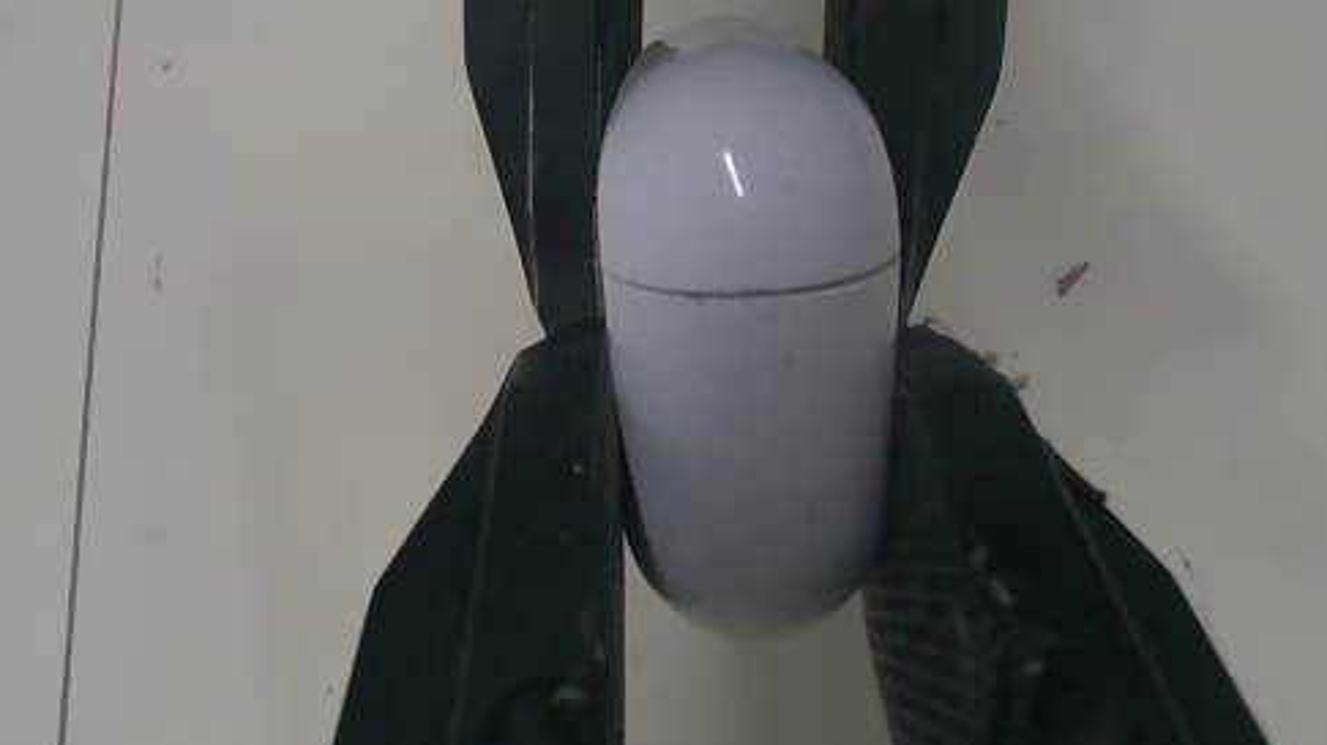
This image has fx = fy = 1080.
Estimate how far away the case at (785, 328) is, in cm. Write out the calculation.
Real size ~ 2.1 cm
Endpoints: (607, 328), (899, 328)
Size in pixels = 899 - 607 = 292 px
Distance from the camera = focal length * real size / size in pixels = 1080 * 2.1 / 292 = 7.8 cm
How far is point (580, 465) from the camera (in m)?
0.07
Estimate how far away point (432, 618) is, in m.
0.06
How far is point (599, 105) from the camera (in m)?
0.10
